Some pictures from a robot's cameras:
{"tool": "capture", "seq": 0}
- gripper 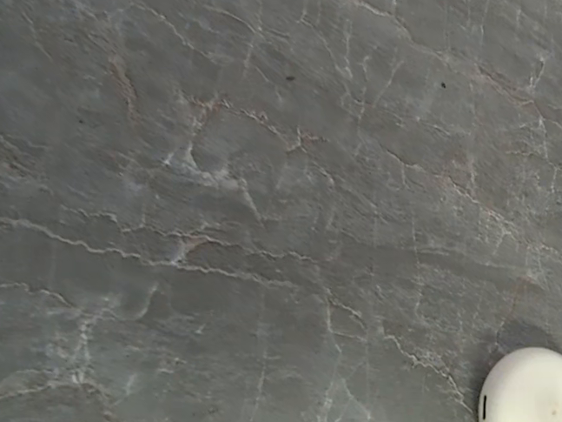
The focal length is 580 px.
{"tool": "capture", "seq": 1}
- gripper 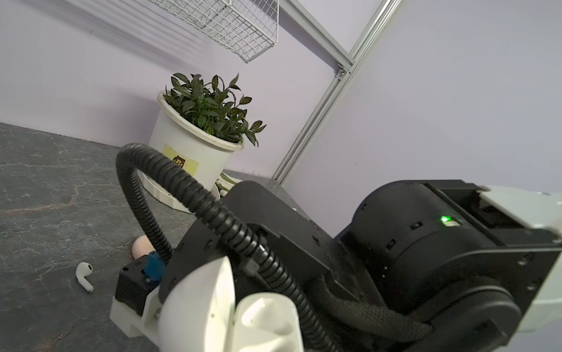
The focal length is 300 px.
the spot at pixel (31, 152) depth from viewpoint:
0.413 m
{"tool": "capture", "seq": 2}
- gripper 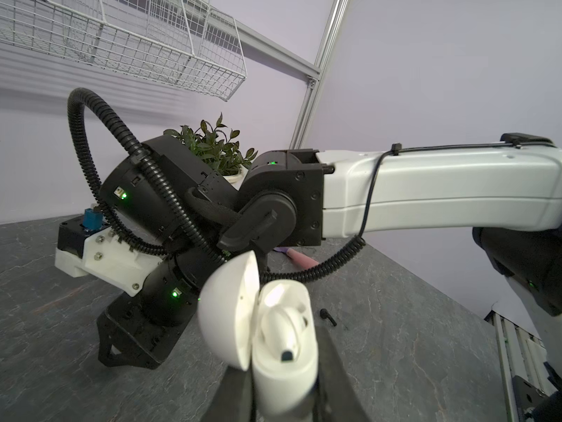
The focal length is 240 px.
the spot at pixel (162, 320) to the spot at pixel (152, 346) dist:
0.020 m
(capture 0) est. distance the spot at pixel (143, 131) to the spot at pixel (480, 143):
0.135 m
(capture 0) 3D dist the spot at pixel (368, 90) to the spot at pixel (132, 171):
0.095 m
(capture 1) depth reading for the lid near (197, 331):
0.066 m
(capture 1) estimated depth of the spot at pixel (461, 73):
0.766 m
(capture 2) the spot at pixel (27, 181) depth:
0.394 m
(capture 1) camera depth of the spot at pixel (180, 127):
0.463 m
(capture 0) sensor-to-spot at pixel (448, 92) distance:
0.254 m
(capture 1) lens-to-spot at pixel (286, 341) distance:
0.073 m
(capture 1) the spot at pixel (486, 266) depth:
0.130 m
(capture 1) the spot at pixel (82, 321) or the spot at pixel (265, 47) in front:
the spot at pixel (82, 321)
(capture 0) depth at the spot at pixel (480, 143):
0.252 m
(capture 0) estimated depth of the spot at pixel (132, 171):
0.216 m
